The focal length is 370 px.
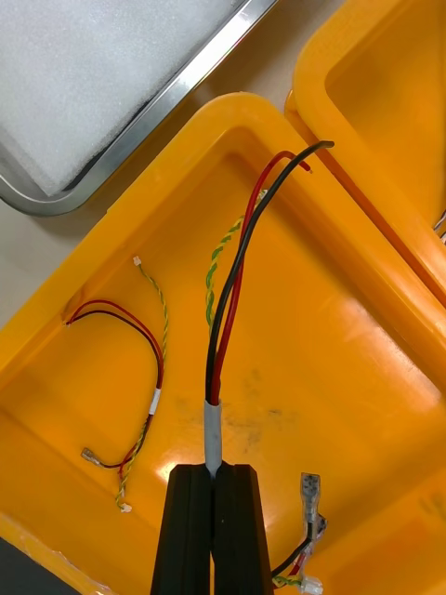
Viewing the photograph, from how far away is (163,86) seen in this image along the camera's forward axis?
0.726ft

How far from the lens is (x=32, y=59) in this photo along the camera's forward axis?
220 mm

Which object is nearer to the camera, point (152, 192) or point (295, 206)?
point (152, 192)

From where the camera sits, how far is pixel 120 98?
224 mm

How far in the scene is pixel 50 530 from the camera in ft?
0.830

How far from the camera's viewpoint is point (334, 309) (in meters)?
0.264

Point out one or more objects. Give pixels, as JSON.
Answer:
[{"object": "black-and-red cable", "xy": [226, 321]}]

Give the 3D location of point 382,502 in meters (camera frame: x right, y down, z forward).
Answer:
(0.143, 0.176, 0.311)

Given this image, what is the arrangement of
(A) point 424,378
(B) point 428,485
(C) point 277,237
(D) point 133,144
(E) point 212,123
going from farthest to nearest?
(B) point 428,485 → (A) point 424,378 → (C) point 277,237 → (D) point 133,144 → (E) point 212,123

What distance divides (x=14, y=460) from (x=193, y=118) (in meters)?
0.265

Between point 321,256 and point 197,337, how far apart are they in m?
0.105

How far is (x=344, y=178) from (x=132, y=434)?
24.1cm

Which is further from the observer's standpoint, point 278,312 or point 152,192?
point 278,312

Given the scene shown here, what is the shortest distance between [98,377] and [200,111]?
0.202m

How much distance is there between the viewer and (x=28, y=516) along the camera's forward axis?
248mm

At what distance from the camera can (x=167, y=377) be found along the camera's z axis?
279 millimetres

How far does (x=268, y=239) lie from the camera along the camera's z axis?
0.251 metres

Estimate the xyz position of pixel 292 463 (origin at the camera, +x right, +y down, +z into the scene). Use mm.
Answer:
(63, 136, 300)
